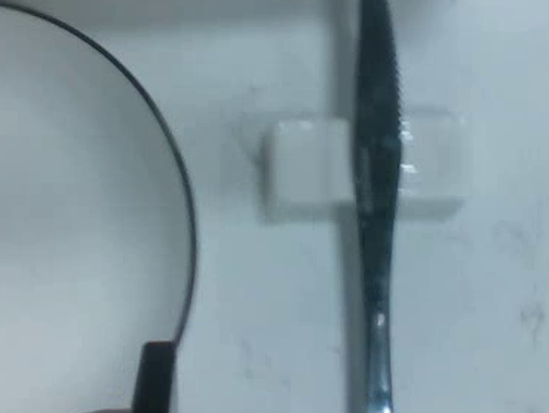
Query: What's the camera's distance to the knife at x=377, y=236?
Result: Estimated at 32.0 cm.
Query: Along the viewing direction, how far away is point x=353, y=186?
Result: The camera is 31.5 cm from point x=353, y=186.
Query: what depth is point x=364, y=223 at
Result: Around 31.8 cm.
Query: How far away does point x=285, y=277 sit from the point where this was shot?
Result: 32.5 cm or so.
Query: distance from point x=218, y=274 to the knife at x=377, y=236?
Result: About 5.8 cm.
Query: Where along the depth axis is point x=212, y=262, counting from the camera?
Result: Looks like 32.4 cm.
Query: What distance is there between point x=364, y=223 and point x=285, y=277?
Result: About 3.4 cm, straight-line.
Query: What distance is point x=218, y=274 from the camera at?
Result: 32.3 cm or so.
